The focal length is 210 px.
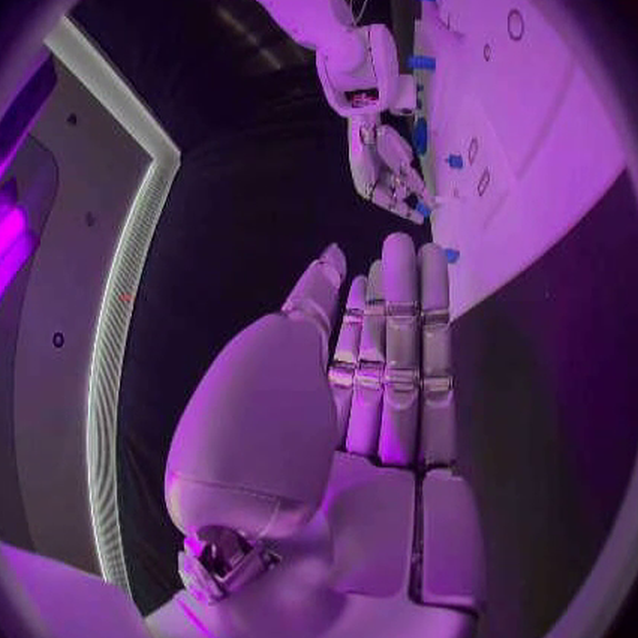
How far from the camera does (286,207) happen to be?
0.821 m

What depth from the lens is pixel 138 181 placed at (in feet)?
3.491

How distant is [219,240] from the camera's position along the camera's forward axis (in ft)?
2.980

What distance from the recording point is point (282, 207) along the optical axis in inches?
32.63

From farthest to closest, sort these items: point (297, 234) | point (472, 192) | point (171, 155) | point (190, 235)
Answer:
point (171, 155) > point (190, 235) > point (297, 234) > point (472, 192)

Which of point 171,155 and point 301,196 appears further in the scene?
point 171,155

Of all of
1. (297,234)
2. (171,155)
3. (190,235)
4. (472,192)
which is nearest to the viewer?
(472,192)

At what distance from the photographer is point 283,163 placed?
895 mm

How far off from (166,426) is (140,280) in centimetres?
88.5

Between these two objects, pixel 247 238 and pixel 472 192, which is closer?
pixel 472 192

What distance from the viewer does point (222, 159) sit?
110.5 centimetres

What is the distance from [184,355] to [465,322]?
39.36 inches

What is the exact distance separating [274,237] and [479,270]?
753 mm

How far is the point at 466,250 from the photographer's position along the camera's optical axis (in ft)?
0.651

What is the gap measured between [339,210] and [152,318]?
1126 millimetres

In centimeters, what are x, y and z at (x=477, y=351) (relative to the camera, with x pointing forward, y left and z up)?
(17.9, -16.9, -2.5)

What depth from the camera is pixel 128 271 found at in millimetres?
1003

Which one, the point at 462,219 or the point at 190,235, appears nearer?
the point at 462,219

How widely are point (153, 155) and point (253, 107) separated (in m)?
0.973

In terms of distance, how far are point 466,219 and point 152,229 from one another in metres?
1.790

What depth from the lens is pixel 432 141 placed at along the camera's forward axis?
0.267 m

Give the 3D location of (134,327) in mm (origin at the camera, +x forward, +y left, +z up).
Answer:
(1006, 1223, -28)

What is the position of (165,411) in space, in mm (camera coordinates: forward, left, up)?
(771, 741, -353)
